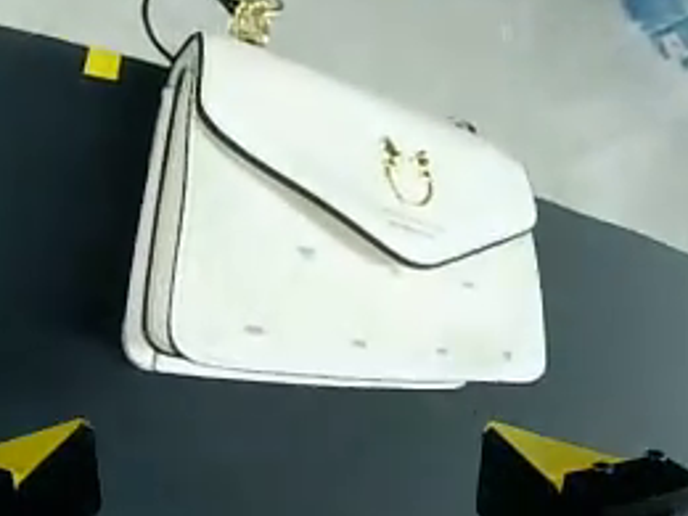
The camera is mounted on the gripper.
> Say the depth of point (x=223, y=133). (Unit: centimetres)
19.4
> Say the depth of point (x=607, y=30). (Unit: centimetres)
250.7
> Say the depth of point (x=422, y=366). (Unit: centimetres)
22.9
